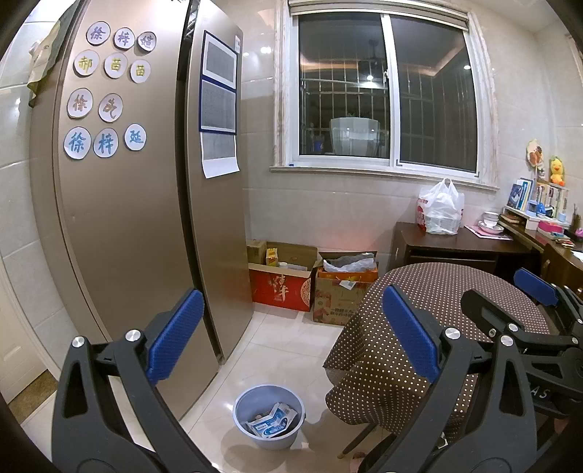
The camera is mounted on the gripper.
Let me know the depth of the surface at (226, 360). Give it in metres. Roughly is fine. 1.03 m.
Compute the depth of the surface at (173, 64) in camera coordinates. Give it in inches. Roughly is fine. 21 in.
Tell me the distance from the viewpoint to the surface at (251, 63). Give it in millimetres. 1302 mm.
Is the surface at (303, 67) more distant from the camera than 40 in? Yes.
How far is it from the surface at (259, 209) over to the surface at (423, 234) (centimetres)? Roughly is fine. 111 cm.
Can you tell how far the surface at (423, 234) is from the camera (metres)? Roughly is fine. 1.10 m.
